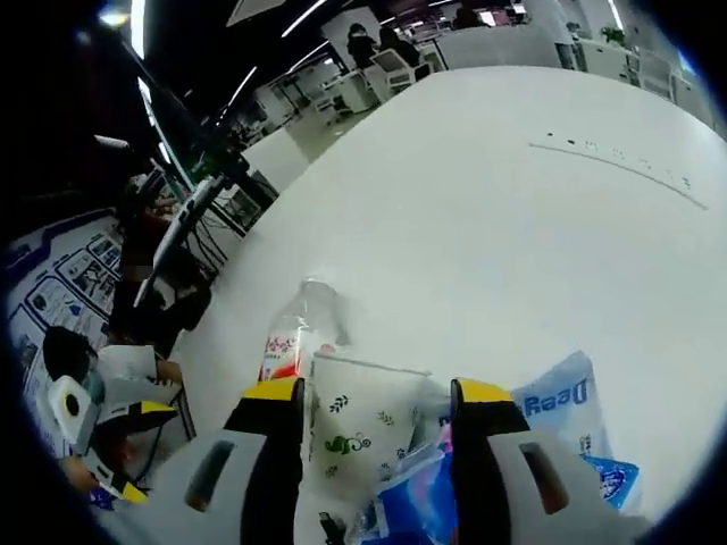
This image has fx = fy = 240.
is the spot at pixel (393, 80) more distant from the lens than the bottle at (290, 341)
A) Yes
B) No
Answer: A)
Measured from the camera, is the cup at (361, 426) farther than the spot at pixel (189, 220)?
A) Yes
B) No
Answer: B)
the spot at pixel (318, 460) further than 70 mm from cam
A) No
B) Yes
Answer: B)
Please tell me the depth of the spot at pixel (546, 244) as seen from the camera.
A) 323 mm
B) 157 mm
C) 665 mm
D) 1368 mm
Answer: B)
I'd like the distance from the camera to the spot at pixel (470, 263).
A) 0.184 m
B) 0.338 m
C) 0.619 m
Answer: A)
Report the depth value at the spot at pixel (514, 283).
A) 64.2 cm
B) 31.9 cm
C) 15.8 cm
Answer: C)
